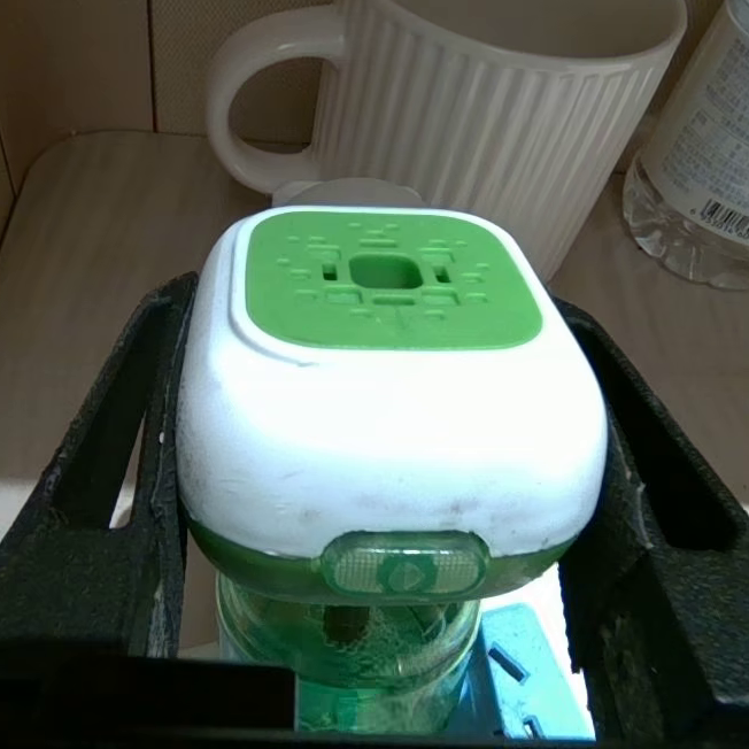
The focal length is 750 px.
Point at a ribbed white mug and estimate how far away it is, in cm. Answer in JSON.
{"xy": [486, 95], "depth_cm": 18.7}
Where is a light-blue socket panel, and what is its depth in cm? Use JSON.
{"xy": [516, 658], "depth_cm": 15.2}
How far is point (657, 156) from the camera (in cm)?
26.7
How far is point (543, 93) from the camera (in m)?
0.185
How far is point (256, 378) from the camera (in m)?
0.078
